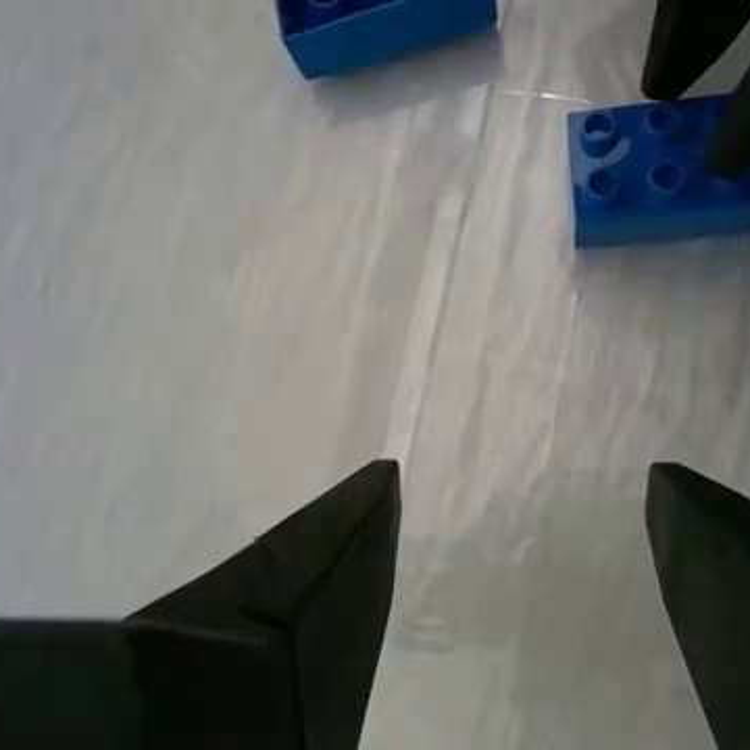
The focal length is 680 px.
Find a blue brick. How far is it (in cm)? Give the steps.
Position in the image: (648, 196)
Edge pixels: (693, 98), (706, 235)
Span in the image = √((706 - 693)² + (235 - 98)²) = 138 px
Actual span ≈ 3.6 cm
Distance from the camera = focal length · actual span / span in the image = 680 · 3.6 / 138 = 17.7 cm
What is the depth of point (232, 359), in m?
0.210
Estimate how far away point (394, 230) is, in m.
0.209
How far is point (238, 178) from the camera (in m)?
0.223
